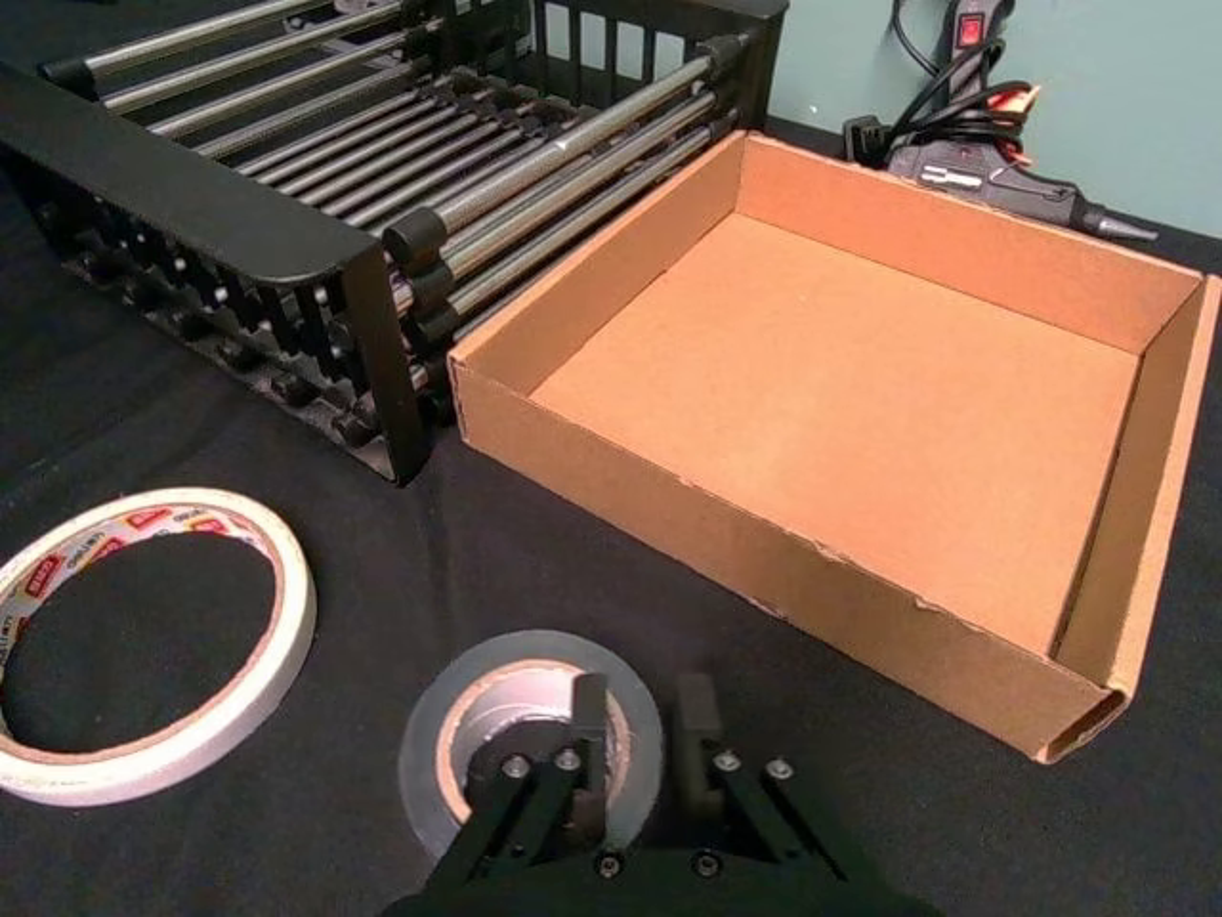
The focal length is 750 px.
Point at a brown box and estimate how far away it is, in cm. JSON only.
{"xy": [892, 405], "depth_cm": 28.1}
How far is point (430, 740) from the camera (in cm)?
17.6
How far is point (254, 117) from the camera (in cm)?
37.8
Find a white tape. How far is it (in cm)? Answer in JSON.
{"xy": [146, 765], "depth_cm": 17.8}
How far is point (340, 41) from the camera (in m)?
0.391
